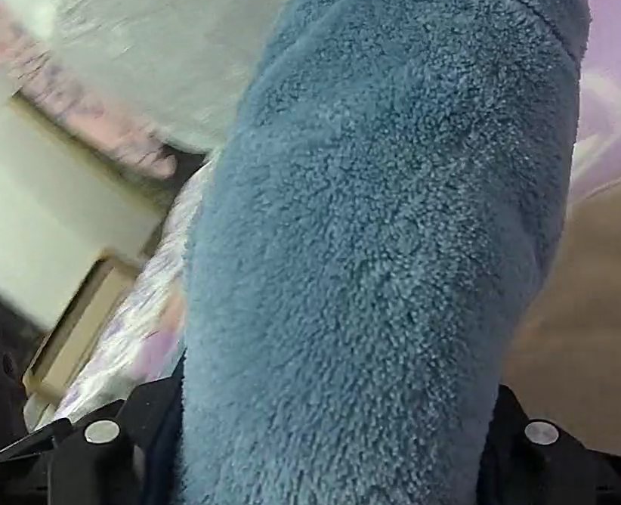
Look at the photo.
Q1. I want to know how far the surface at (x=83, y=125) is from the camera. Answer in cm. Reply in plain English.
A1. Relative to the camera, the surface at (x=83, y=125) sits at a depth of 152.6 cm.

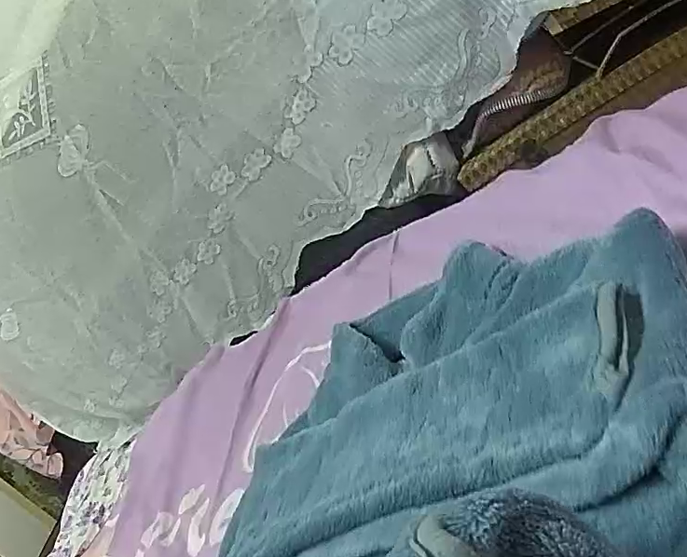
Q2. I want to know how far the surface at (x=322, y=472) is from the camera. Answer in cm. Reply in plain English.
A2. Relative to the camera, the surface at (x=322, y=472) sits at a depth of 33.5 cm.

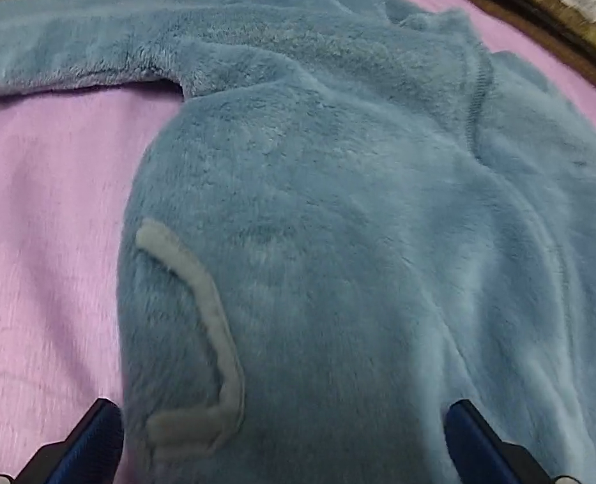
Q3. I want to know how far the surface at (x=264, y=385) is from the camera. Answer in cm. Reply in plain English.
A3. Relative to the camera, the surface at (x=264, y=385) sits at a depth of 9.5 cm.

